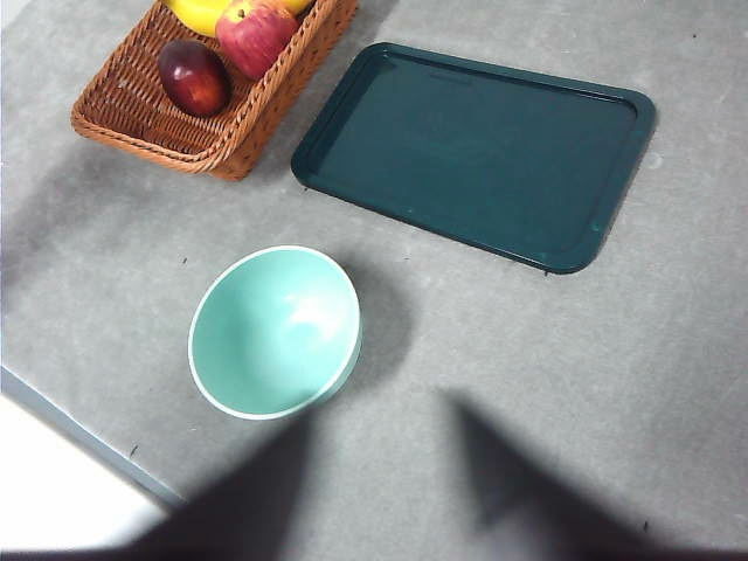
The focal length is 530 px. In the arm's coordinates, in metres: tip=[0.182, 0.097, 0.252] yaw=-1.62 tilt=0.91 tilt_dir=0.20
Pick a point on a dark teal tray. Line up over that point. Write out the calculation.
Dark teal tray: at (510, 163)
Going straight down, the gripper lands at: (494, 508)
Error right in the image ~ 0.036 m
Error up in the image ~ 0.247 m
Image right, in the arm's axes = (cos(yaw), sin(yaw)) = (cos(-1.62), sin(-1.62)) = (-0.049, -0.999)
Image up, in the arm's axes = (-sin(yaw), cos(yaw)) = (0.999, -0.049)
Move = error right * image right + error up * image up = 0.036 * (-0.049, -0.999) + 0.247 * (0.999, -0.049) = (0.245, -0.048) m
Target = tip + move = (0.182, 0.097) + (0.245, -0.048) = (0.427, 0.049) m
Distance to move = sqrt(0.245**2 + (-0.048)**2) = 0.250 m
Lined up before the move (within 0.02 m)? 0.250 >= 0.02, so no
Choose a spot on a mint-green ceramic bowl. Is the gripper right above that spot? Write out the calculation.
Mint-green ceramic bowl: at (274, 347)
Going straight down, the gripper lands at: (494, 508)
Error right in the image ~ -0.151 m
Error up in the image ~ 0.111 m
Image right, in the arm's axes = (cos(yaw), sin(yaw)) = (cos(-1.62), sin(-1.62)) = (-0.049, -0.999)
Image up, in the arm's axes = (-sin(yaw), cos(yaw)) = (0.999, -0.049)
Move = error right * image right + error up * image up = -0.151 * (-0.049, -0.999) + 0.111 * (0.999, -0.049) = (0.118, 0.145) m
Target = tip + move = (0.182, 0.097) + (0.118, 0.145) = (0.300, 0.242) m
Distance to move = sqrt(0.118**2 + 0.145**2) = 0.187 m
Lined up (within 0.02 m)? 0.187 >= 0.02, so no
